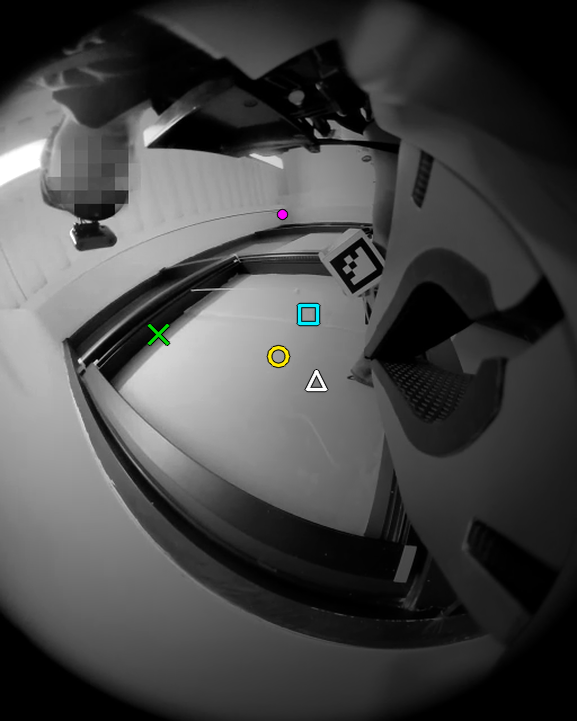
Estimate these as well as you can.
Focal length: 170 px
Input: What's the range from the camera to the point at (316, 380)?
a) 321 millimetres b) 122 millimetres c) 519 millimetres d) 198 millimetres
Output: a) 321 millimetres
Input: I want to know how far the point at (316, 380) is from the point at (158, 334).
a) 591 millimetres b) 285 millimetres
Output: a) 591 millimetres
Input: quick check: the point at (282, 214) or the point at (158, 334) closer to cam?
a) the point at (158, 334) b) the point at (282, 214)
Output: a) the point at (158, 334)
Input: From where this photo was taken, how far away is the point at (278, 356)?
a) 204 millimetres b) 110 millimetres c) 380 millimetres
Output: c) 380 millimetres
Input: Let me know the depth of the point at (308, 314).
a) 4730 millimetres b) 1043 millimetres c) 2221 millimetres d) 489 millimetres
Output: d) 489 millimetres
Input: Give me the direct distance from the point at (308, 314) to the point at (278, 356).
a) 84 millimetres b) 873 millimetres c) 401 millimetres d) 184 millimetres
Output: d) 184 millimetres
